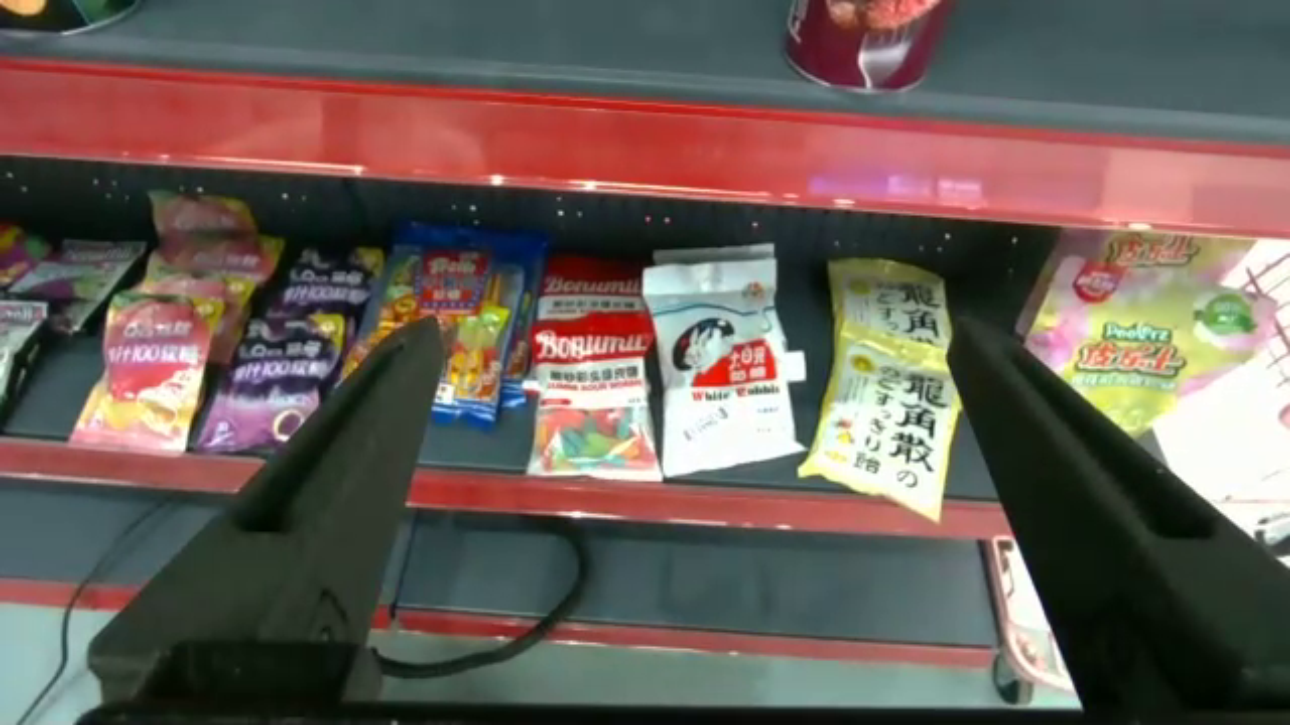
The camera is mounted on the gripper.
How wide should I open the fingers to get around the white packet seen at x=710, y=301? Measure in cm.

Approx. 12.7 centimetres.

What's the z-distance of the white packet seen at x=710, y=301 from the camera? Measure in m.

Approx. 0.683 metres.

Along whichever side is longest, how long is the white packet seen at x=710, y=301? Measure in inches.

Approx. 8.2 inches.

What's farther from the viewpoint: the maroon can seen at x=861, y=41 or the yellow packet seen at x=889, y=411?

The yellow packet.

